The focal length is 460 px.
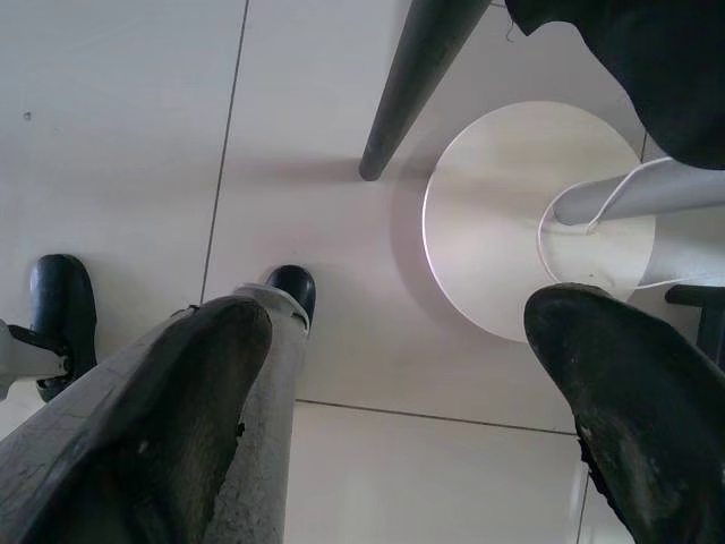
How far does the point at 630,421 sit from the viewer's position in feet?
0.226

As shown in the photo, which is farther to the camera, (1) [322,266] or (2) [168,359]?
(1) [322,266]

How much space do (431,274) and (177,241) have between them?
1.146 ft

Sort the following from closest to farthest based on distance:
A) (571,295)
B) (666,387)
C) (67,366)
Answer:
(666,387)
(571,295)
(67,366)

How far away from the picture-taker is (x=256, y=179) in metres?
0.622

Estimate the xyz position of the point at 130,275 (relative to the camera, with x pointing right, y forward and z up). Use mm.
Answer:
(-308, 607, -12)

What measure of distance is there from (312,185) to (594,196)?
35.4cm

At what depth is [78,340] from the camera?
57.1 centimetres

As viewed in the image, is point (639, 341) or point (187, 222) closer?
point (639, 341)

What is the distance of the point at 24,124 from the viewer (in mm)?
597

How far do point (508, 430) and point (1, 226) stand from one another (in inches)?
29.27

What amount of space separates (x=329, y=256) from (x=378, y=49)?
30.1cm

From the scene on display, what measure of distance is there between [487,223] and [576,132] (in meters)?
0.171

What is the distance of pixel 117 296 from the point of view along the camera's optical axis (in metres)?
0.606

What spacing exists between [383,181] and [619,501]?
1.924ft

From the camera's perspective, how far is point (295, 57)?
62.9cm

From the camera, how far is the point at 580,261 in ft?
2.020

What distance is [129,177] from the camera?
0.608 m

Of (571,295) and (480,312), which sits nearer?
(571,295)

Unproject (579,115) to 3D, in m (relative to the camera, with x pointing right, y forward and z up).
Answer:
(0.294, 0.612, 0.205)

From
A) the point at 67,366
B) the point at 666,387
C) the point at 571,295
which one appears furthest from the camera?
the point at 67,366

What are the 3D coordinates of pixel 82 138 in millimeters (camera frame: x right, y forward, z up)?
(-372, 604, 170)

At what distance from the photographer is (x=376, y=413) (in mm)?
636
